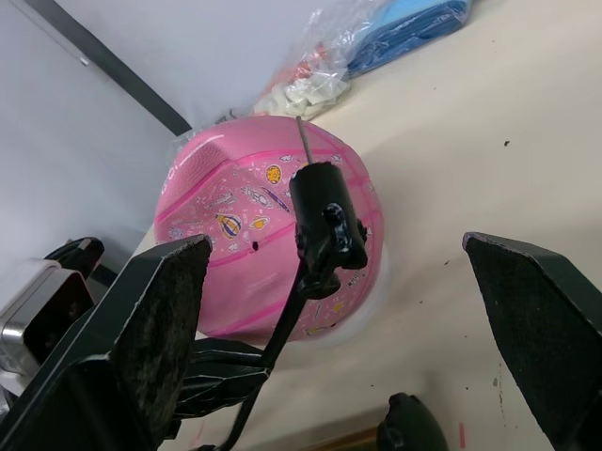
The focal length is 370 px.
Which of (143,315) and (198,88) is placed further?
(198,88)

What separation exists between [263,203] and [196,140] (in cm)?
7.8

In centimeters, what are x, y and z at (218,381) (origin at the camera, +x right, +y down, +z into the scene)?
(-3.9, 7.5, 17.3)

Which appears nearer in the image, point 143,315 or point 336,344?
point 143,315

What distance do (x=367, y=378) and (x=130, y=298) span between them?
20.3cm

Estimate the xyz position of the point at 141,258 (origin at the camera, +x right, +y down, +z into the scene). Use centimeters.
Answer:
(-3.2, 0.7, 7.4)

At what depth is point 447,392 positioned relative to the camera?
0.639 feet

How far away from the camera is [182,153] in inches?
11.15

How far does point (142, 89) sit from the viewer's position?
101.6 cm

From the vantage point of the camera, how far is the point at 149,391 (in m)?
0.064

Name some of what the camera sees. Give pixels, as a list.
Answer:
- needle (305, 141)

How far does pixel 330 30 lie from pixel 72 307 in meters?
0.602

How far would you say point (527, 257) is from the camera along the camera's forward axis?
2.95 inches

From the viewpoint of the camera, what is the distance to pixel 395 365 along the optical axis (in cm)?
22.6

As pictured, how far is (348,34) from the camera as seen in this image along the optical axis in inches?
22.59

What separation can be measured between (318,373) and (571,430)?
21.2cm

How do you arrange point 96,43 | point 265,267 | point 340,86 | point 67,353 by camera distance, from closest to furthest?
1. point 67,353
2. point 265,267
3. point 340,86
4. point 96,43

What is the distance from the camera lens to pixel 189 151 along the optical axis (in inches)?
10.99
